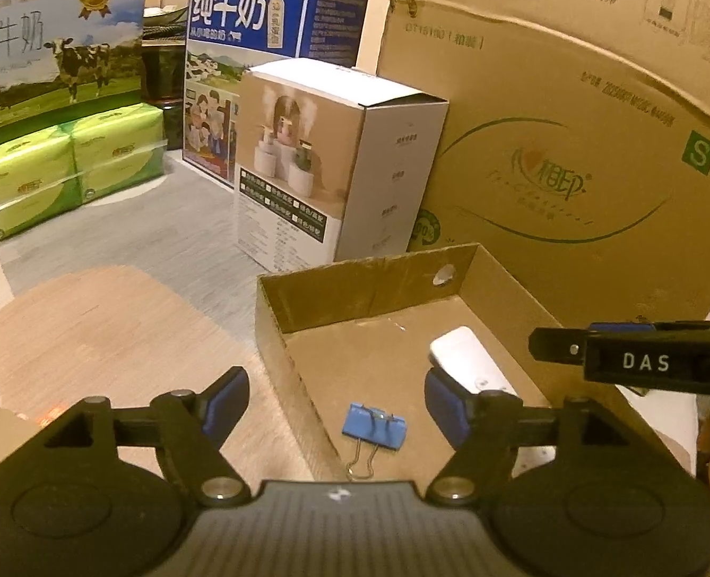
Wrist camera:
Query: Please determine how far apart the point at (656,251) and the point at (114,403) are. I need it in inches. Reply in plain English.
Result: The actual distance between the point at (656,251) and the point at (114,403) is close to 17.5 in.
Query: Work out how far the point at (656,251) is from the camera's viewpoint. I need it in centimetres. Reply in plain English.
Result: The point at (656,251) appears at a camera distance of 26.8 cm.
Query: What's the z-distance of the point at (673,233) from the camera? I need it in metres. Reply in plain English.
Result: Seen from the camera, the point at (673,233) lies at a depth of 0.252 m.
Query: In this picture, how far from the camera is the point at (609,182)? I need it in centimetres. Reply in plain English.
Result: From where the picture was taken, the point at (609,182) is about 27.2 cm away.
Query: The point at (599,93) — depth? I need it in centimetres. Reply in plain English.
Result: From where the picture was taken, the point at (599,93) is about 24.3 cm away.
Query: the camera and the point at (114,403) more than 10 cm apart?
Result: yes
